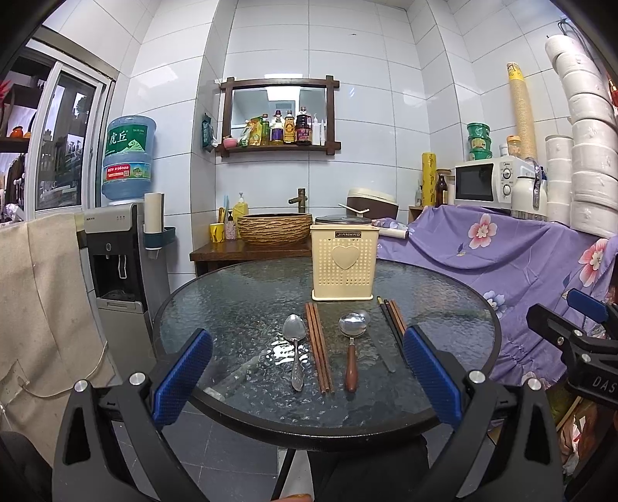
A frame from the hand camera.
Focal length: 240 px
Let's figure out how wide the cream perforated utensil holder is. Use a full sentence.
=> From the image, the width of the cream perforated utensil holder is estimated at 132 millimetres.
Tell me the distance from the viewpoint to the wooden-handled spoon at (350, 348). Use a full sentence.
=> The wooden-handled spoon at (350, 348) lies at roughly 315 millimetres from the camera.
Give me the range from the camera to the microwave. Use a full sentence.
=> Relative to the camera, the microwave sits at a depth of 851 millimetres.
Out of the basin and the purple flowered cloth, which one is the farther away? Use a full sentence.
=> In this photo, of the basin and the purple flowered cloth, the more distant one is the basin.
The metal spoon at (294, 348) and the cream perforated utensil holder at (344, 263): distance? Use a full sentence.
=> Going straight from the metal spoon at (294, 348) to the cream perforated utensil holder covers 218 millimetres.
